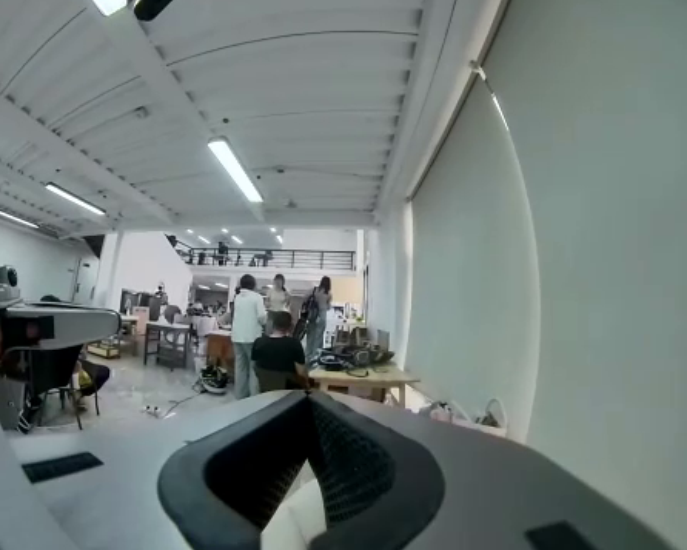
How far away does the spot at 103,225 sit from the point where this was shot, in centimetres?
358.8

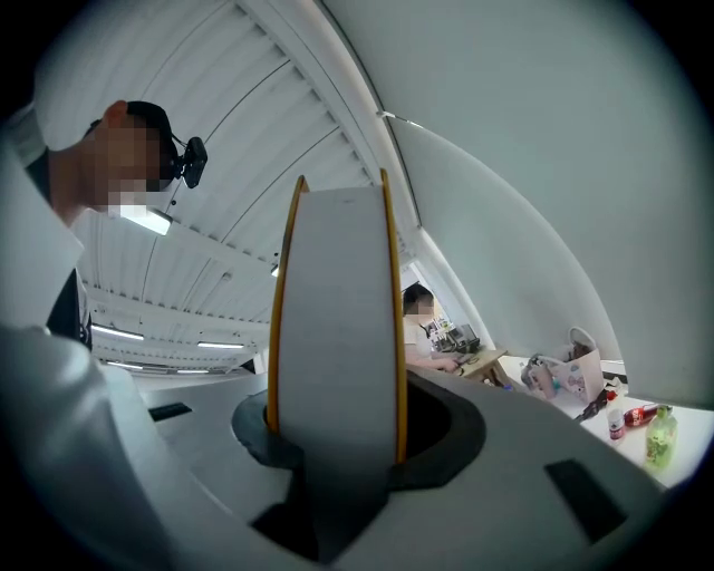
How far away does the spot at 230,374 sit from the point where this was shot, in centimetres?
538.5

